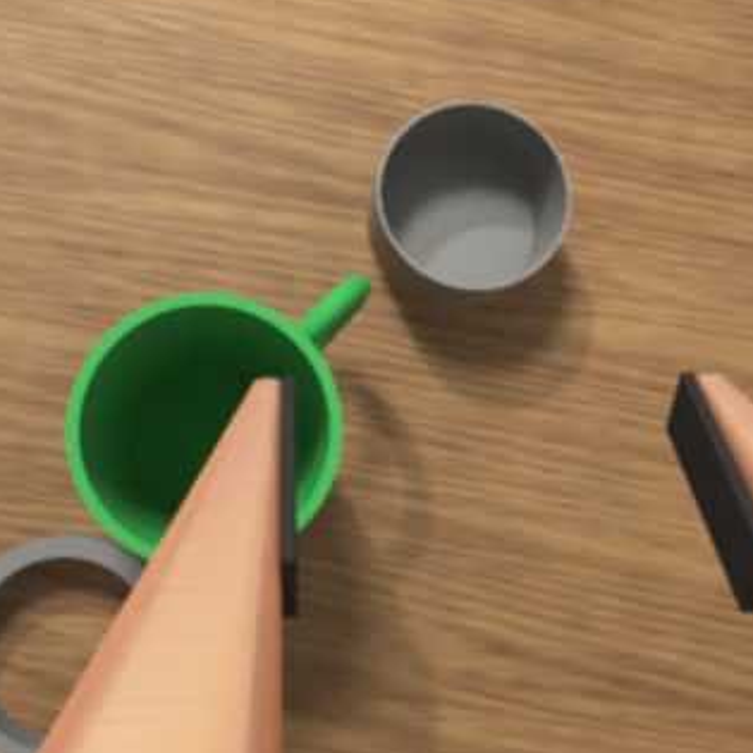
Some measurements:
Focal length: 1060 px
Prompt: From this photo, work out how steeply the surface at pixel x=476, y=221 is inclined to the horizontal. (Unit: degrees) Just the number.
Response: 0

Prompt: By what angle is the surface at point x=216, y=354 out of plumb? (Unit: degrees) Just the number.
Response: 8

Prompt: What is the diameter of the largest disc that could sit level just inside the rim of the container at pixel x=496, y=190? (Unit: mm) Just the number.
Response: 79

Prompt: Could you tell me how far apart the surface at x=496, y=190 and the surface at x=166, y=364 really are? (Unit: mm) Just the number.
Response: 174

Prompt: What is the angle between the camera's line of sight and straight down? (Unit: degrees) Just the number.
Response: 9

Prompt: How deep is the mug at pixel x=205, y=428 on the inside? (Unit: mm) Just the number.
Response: 114

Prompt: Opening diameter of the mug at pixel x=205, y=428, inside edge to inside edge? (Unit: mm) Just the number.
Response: 84

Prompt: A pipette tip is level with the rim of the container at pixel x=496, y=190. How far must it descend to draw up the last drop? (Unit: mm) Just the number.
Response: 48

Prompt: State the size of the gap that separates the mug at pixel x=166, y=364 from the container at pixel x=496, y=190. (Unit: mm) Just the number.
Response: 23

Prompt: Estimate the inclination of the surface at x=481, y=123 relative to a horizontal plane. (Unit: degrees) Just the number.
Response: 89

